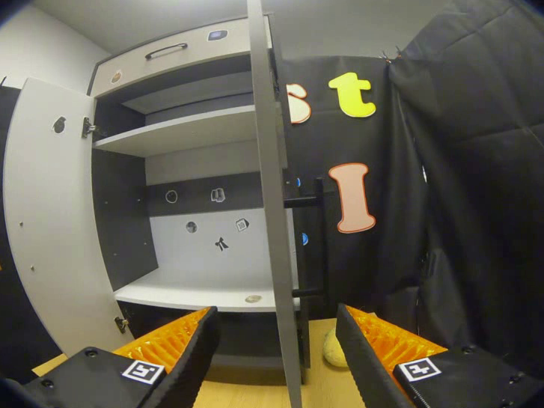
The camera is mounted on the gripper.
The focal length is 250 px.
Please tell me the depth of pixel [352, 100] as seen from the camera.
roughly 0.919 meters
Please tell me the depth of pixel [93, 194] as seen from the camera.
roughly 0.516 meters
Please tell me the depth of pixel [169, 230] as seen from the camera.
roughly 0.745 meters
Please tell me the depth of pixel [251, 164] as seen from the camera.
roughly 0.710 meters
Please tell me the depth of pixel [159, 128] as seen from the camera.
roughly 0.460 meters
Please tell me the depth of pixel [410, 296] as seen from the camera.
roughly 0.836 meters
